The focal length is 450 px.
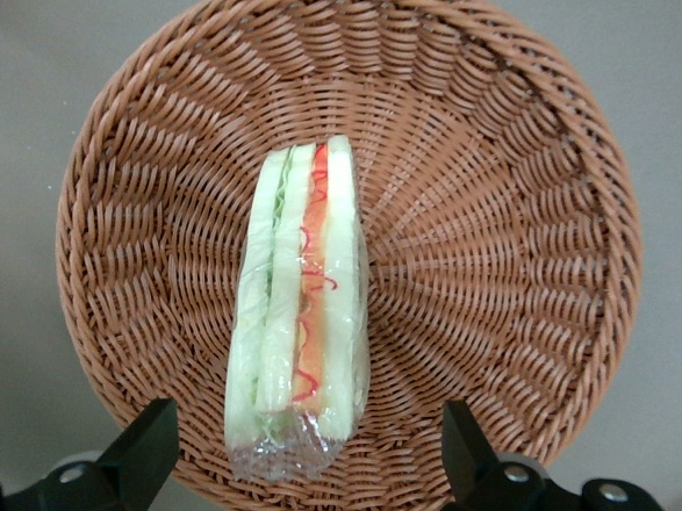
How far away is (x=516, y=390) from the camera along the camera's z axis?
25.1cm

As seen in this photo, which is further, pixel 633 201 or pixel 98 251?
pixel 98 251

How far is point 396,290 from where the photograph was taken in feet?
0.86

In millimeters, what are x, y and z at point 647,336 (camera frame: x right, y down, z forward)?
(190, 50, 274)

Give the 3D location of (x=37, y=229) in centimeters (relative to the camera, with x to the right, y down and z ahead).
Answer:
(-19.5, -1.7, 29.1)

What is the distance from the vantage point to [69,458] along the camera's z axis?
32.0 cm

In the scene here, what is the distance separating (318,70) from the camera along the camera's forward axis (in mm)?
248

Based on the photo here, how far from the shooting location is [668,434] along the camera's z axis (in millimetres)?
284

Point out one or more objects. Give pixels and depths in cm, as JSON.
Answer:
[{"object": "basket", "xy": [518, 235], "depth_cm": 25.5}]

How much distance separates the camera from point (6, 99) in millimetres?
278

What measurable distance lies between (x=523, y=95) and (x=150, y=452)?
0.21 meters

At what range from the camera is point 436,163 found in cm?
25.0

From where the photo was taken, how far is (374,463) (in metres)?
0.27

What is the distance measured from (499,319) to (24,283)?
30.4 cm

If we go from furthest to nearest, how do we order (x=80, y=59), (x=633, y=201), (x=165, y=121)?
(x=80, y=59) → (x=165, y=121) → (x=633, y=201)

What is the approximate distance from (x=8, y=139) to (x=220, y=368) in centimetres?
19.3

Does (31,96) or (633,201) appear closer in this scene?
(633,201)

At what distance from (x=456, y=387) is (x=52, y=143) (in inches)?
11.42
